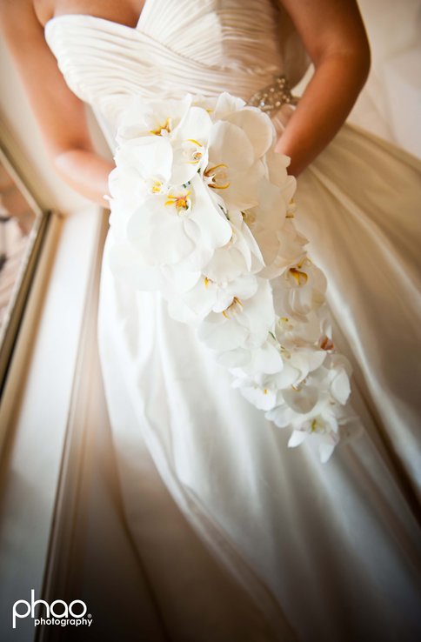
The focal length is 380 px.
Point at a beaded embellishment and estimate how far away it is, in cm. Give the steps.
Location: (273, 96)
Endpoints: (251, 105), (290, 89)
Apparent size = √((290 - 251)² + (105 - 89)²) = 42 px
True size ≈ 7.9 cm
Depth = focal length × true size / apparent size = 380 × 7.9 / 42 = 71.5 cm
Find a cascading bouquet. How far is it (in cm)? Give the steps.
Location: (229, 255)
Endpoints: (140, 98), (330, 453)
Apparent size = √((330 - 140)² + (453 - 98)²) = 403 px
True size ≈ 44.2 cm
Depth = focal length × true size / apparent size = 380 × 44.2 / 403 = 41.7 cm
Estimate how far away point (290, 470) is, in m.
0.700
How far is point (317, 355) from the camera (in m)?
0.528
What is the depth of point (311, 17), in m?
0.672
